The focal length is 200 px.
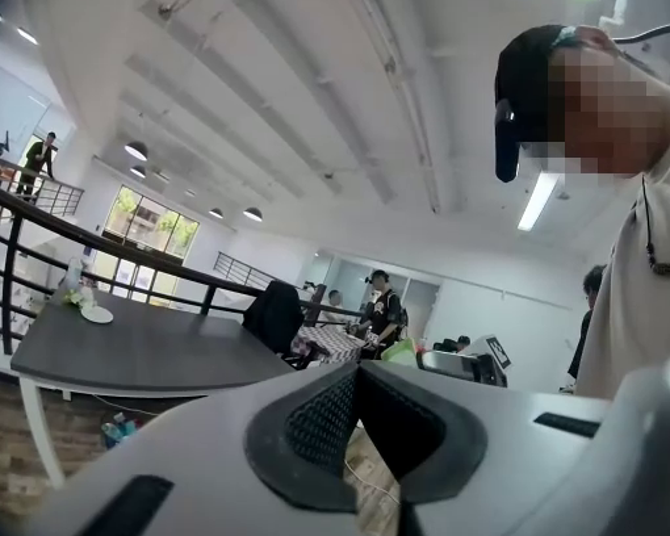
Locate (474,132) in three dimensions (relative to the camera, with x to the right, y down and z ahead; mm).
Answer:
(1490, -1509, 1595)

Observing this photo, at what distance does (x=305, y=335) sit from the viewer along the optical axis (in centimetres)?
180.0

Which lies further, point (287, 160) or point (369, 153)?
point (287, 160)

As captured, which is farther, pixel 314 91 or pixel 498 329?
pixel 498 329

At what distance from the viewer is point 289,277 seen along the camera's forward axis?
203.22 inches

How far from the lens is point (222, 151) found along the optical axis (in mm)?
3933

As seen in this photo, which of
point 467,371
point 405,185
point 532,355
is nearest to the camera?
point 467,371

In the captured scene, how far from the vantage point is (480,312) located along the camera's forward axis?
2.586 metres

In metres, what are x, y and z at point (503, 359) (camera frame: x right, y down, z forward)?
(0.245, 0.139, 0.219)

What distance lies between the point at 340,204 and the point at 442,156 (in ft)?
9.392

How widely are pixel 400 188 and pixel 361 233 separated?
126.6cm

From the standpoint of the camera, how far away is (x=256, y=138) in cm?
339.0

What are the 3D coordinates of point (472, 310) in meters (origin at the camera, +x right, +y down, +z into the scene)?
(2.143, 0.693, 2.666)

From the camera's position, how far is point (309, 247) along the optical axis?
16.538 ft

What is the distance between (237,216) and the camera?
6716mm

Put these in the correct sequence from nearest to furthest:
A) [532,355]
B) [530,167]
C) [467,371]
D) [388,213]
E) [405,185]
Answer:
[467,371]
[530,167]
[532,355]
[405,185]
[388,213]

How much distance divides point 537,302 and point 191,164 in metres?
8.174

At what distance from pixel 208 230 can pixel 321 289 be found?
17.134 ft

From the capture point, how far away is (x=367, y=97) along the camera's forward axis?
191.6 centimetres

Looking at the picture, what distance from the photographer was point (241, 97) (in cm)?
237.8

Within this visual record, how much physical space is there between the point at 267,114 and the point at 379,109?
1890mm

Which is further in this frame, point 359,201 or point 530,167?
point 359,201

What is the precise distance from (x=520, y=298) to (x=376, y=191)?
3.053 metres
